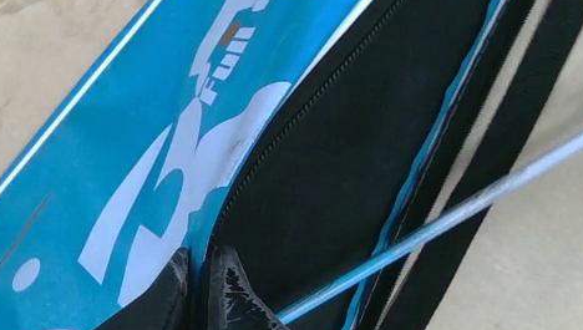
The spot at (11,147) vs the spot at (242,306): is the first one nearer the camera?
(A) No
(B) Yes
A
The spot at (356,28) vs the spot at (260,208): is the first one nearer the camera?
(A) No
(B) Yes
B
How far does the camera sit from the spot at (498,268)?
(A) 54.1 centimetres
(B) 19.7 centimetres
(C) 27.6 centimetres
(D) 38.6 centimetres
C
